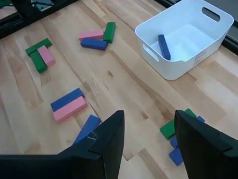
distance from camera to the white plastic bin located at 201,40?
456 mm
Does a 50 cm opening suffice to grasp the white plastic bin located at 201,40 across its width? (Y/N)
Y
